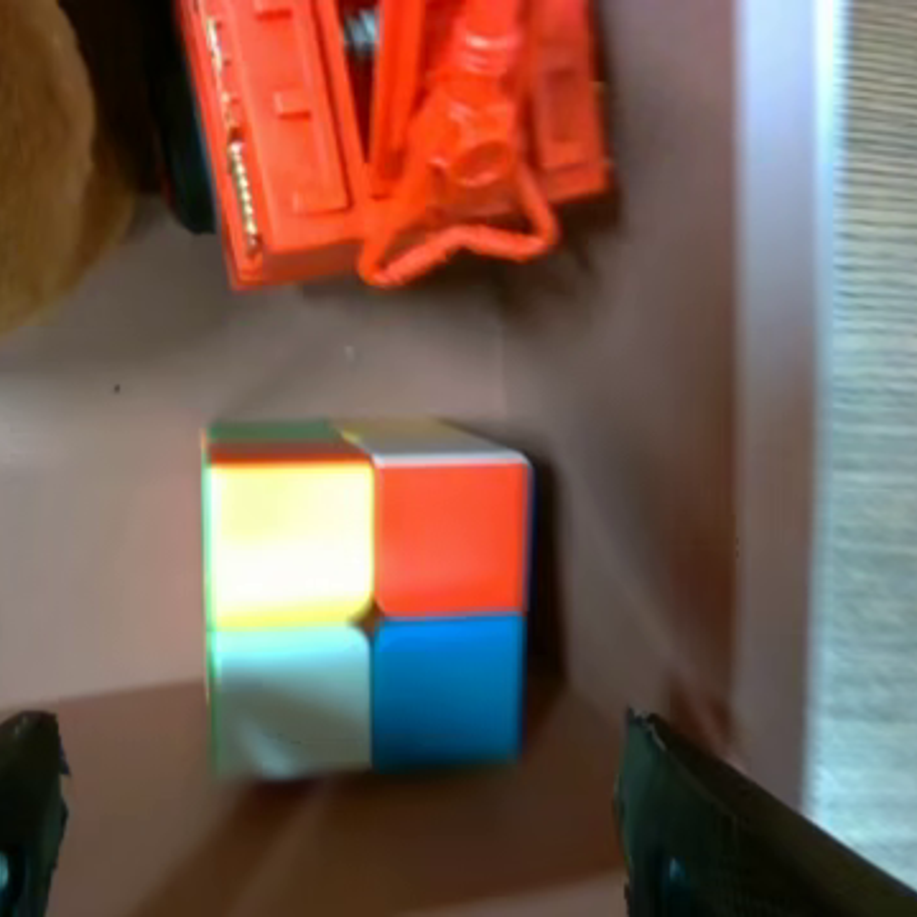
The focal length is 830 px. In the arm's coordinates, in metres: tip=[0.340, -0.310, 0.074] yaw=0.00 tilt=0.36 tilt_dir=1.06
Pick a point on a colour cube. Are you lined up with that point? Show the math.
Colour cube: at (362, 513)
Where the gripper would land: (272, 566)
Error right in the picture ≈ 0.010 m
Error up in the picture ≈ 0.021 m
Picture right, in the arm's axes = (cos(yaw), sin(yaw)) = (cos(0.00), sin(0.00)) = (1.000, 0.000)
Picture up, in the arm's axes = (-sin(yaw), cos(yaw)) = (0.000, 1.000)
Move = error right × picture right + error up × picture up = 0.010 × (1.000, 0.000) + 0.021 × (0.000, 1.000) = (0.010, 0.021) m
Target = tip + move = (0.340, -0.310) + (0.010, 0.021) = (0.350, -0.289) m
Distance to move = √(0.010² + 0.021²) = 0.023 m
Lined up (within 0.02 m)? 0.023 ≥ 0.02, so no
